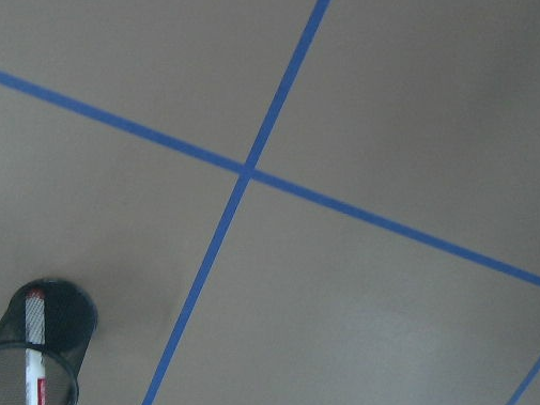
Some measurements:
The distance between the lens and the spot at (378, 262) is 51.9 centimeters.
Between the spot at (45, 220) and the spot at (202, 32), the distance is 22.4 centimeters.
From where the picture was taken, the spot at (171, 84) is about 44.0 centimeters away.
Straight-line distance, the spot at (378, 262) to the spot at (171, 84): 27.3 centimeters.
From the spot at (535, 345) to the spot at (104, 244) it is 48.8 centimeters.
